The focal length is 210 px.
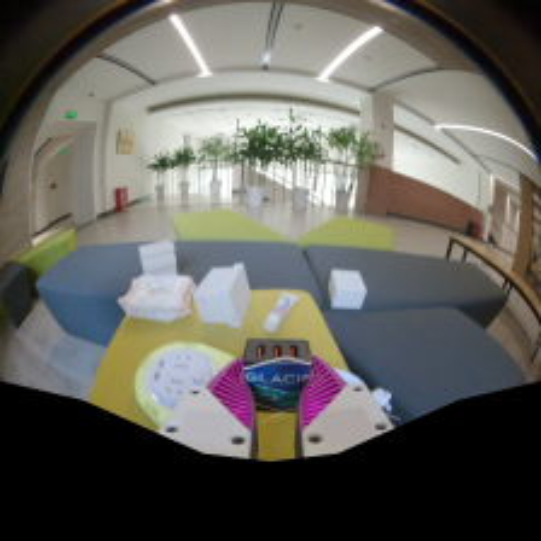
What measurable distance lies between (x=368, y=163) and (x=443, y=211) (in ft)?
9.691

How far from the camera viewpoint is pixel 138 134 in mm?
3965

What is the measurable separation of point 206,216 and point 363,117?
16.074 ft

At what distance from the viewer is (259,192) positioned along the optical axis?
385.0 cm

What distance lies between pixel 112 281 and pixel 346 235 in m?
1.130

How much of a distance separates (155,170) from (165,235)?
12.846 ft

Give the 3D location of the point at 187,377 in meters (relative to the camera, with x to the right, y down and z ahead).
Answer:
(-0.099, 0.128, 0.212)

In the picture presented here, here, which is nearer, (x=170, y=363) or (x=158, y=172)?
(x=170, y=363)

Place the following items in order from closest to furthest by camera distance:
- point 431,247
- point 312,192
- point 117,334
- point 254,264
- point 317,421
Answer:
point 317,421 < point 117,334 < point 254,264 < point 431,247 < point 312,192

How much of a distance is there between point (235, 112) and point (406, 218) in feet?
18.707

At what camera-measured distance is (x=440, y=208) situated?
423.3 centimetres

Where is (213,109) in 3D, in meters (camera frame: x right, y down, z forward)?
(-1.683, -4.715, 4.693)

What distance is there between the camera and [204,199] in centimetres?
470.6

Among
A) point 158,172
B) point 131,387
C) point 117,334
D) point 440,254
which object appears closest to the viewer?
point 131,387

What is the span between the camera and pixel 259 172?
14.413 feet

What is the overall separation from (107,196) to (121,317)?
4735 mm

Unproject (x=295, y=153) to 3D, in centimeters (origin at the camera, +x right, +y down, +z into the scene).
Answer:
(45.9, -214.2, 344.9)

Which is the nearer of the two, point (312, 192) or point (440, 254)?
point (440, 254)

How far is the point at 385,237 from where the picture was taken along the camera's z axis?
1.158 m

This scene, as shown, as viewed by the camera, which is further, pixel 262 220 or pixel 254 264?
pixel 262 220

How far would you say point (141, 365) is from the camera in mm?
222

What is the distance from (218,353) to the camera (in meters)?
0.266

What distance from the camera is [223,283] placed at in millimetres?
363
